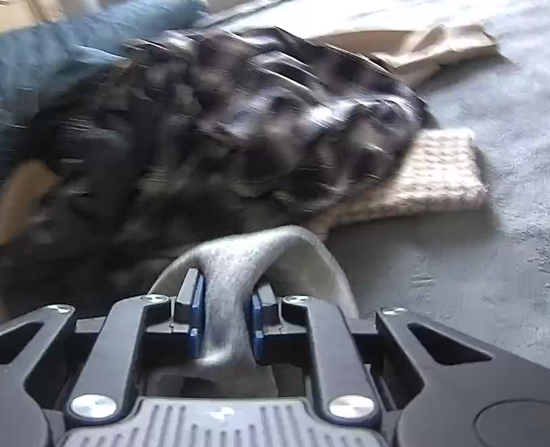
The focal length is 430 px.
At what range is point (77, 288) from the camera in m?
0.345

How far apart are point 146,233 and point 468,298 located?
0.257 m

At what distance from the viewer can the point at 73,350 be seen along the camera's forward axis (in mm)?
79

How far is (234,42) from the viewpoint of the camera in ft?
1.413

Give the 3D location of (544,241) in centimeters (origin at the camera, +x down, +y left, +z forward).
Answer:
(1.8, -18.5, 25.5)

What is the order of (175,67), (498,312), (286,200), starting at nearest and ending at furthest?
(498,312), (286,200), (175,67)

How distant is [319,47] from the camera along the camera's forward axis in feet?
1.506

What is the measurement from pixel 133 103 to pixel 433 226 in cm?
27.7

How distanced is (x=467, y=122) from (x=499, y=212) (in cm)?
12.2

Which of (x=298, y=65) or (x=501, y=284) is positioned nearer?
(x=501, y=284)

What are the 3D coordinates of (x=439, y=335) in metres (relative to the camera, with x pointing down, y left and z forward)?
(0.024, -0.034, 0.083)

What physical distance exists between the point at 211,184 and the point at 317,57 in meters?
0.205

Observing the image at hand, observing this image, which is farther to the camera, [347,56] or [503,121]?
[347,56]

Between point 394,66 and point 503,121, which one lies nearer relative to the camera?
point 503,121

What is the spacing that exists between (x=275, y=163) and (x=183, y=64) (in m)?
0.151

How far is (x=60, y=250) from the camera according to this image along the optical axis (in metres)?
0.345

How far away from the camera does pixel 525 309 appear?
0.228 m

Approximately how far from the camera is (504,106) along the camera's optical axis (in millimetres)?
372

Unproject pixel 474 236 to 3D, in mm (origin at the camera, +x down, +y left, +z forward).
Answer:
(12, -142, 286)

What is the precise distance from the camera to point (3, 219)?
16.96 inches

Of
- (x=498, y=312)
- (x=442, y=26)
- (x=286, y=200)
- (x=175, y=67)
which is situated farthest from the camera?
(x=442, y=26)

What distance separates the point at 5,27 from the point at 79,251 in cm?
150.9

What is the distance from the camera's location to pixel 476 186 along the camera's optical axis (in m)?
0.299
